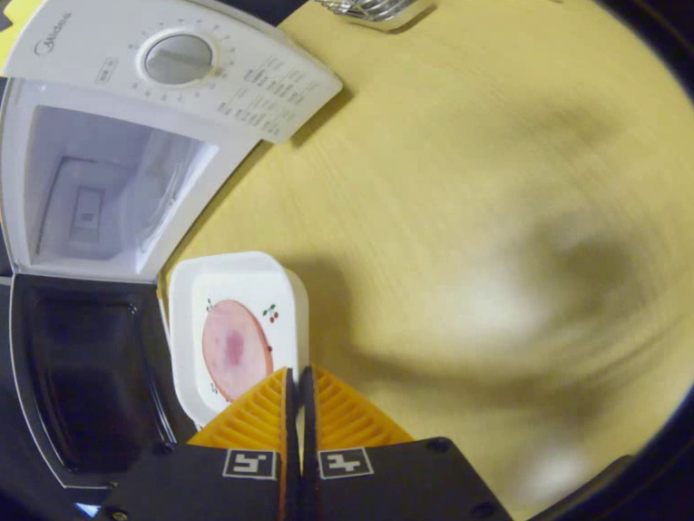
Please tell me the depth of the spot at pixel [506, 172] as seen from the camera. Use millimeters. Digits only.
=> 139
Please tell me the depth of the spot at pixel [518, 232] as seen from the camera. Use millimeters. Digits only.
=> 135
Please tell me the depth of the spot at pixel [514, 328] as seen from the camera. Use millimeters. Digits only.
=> 132
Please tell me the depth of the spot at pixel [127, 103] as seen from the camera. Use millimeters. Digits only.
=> 117
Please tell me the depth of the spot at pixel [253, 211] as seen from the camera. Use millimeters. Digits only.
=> 260
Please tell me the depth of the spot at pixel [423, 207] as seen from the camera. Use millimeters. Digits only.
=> 170
